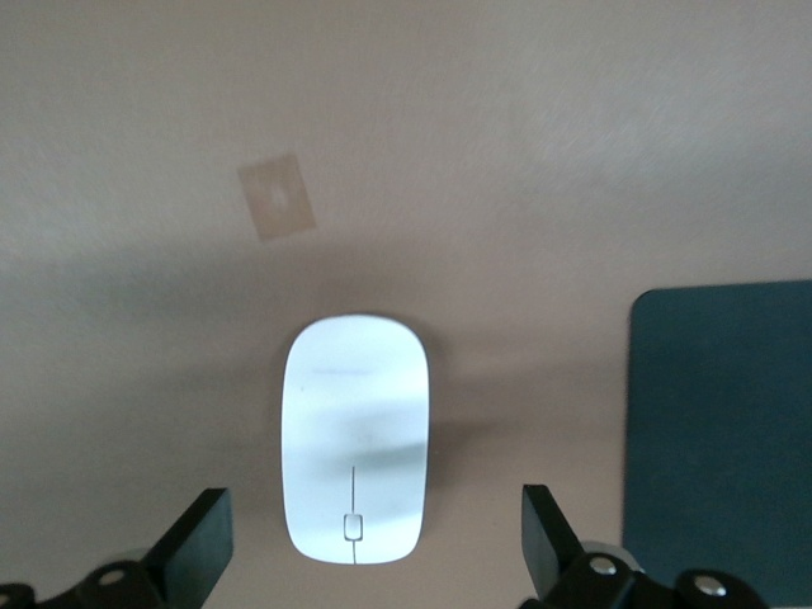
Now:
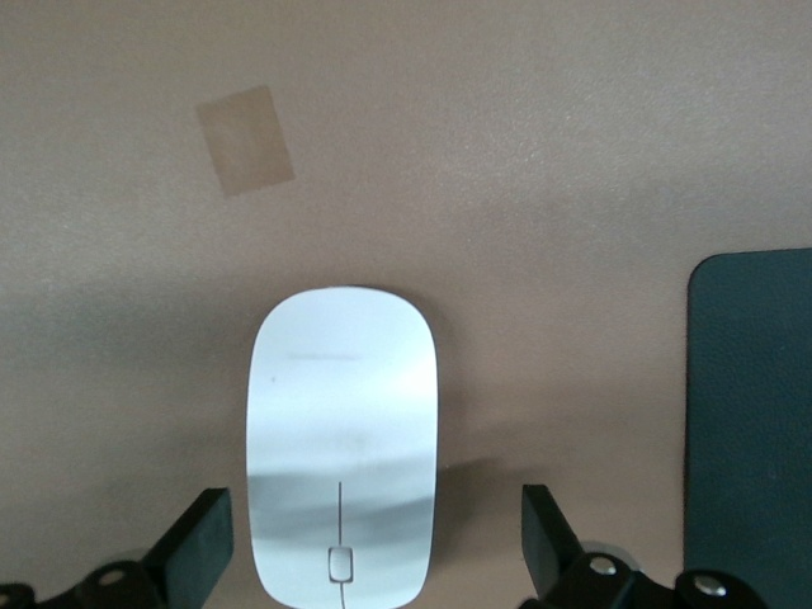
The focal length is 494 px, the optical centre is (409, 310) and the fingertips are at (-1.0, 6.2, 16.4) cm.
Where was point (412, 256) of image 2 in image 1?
[411, 292]
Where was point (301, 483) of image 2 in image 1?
[323, 466]
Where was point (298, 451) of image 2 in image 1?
[322, 442]
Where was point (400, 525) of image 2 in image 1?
[399, 498]
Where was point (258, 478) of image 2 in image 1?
[290, 461]
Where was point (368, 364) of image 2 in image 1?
[376, 377]
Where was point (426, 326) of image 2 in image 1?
[421, 347]
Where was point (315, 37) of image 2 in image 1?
[332, 115]
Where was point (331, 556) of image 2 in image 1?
[346, 521]
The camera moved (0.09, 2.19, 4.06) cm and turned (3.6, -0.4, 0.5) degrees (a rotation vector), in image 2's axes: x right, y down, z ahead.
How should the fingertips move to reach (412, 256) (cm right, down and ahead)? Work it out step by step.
In image 1: (411, 292)
Lens distortion: small
Corrected for the turn = (411, 292) rotated by (-3.6, 0.4, -0.5) degrees = (414, 323)
Parallax in y = 323 - 256 = 67 px
Pixels from centre = 323 - 310 = 13 px
Depth = (focal length × move down - pixels from centre × move ahead) / parallax = (494 × 2.19 - 13 × 4.06) / 67 = (1081.86 - 52.78) / 67 = 1029.08 / 67 = 15.4 cm
Right of the camera = (x - centre x) × depth / focal length = (412 - 409) × 15.4 / 494 = 0.1 cm
Down from the camera = (y - centre y) × depth / focal length = (256 - 310) × 15.4 / 494 = -1.7 cm
From the fingertips = (right, down, depth) - fingertips = (0.1, -1.7, 15.4) - (-1.0, 6.2, 16.4) = (1.1, -7.9, -1.0) cm
If I closed now, would that point be between the fingertips? no
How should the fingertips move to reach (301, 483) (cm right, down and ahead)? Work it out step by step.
In image 1: (323, 466)
Lens distortion: small
Corrected for the turn = (323, 466) rotated by (-3.6, 0.4, -0.5) degrees = (326, 501)
Parallax in x = 326 - 301 = 25 px
Pixels from centre = 326 - 409 = -83 px
Depth = (focal length × move right - pixels from centre × move ahead) / parallax = (494 × 0.09 - (-83) × 4.06) / 25 = (44.46 - (-336.98)) / 25 = 381.44 / 25 = 15.3 cm
Right of the camera = (x - centre x) × depth / focal length = (301 - 409) × 15.3 / 494 = -3.3 cm
Down from the camera = (y - centre y) × depth / focal length = (483 - 310) × 15.3 / 494 = 5.4 cm
From the fingertips = (right, down, depth) - fingertips = (-3.3, 5.4, 15.3) - (-1.0, 6.2, 16.4) = (-2.3, -0.8, -1.1) cm
If I closed now, would that point be between the fingertips? maybe
